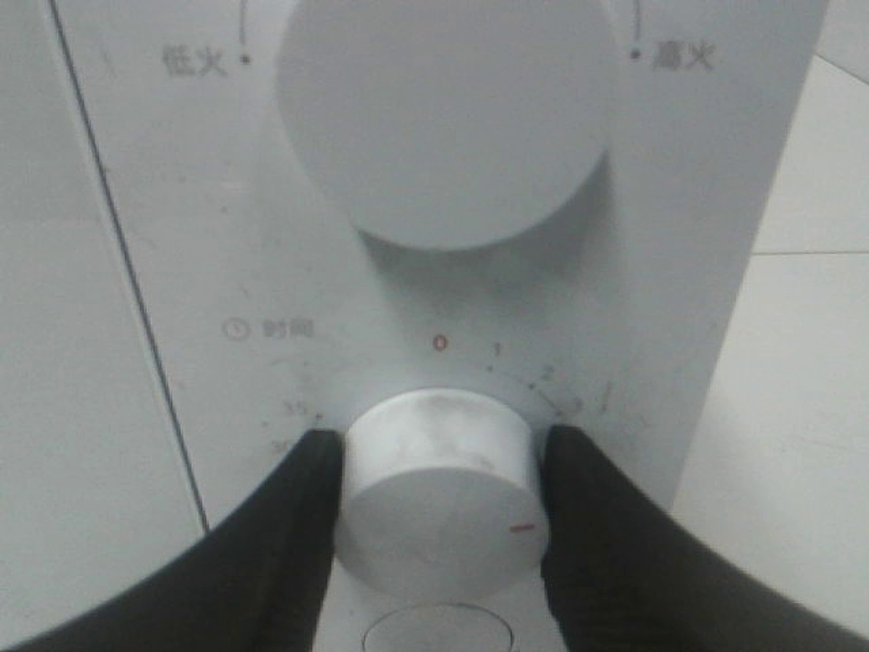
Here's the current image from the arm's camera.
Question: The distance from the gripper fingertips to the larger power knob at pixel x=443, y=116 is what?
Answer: 2.8 inches.

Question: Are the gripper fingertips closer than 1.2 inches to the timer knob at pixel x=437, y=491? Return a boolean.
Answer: True

